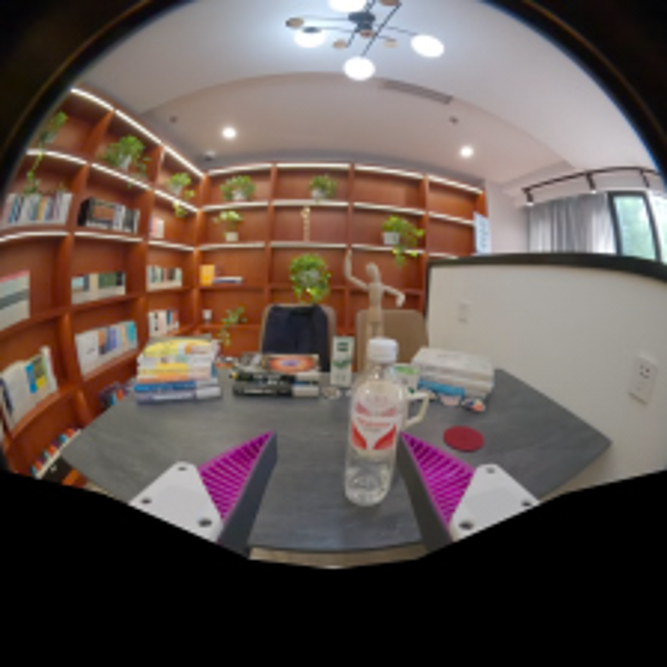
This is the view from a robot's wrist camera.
[request] Give me the range from the camera to the surface at (198, 388). I need it in m. Tell me briefly.
[reply] Its depth is about 0.56m.
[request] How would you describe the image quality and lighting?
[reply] The room is brightly lit, but the wide fisheye picture is somewhat soft and has black edges.
[request] How much farther away does the surface at (436, 168) sit than the grey counter at (299, 492)? I need it in m. Tell me briefly.
[reply] That's about 1.98m.
[request] Who is nearer to the camera, the surface at (206, 162) or the surface at (460, 150)? Tell me briefly.
[reply] Looks like the surface at (460, 150).
[request] Which object has the greater depth, the surface at (329, 460) or the surface at (332, 242)? Tell me briefly.
[reply] The surface at (332, 242) is further away.
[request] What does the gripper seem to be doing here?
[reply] It seems to be reaching for the clear bottle standing between its fingers.
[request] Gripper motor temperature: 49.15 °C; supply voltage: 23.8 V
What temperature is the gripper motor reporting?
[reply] The gripper motor is reporting 49.15 °C.
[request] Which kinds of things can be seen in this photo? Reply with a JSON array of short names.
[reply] ["plastic bottle", "mug", "books", "table", "chairs", "bookshelves", "potted plants", "mannequin figure", "red coaster", "ceiling light", "wall socket", "window", "curtain", "gripper fingers"]
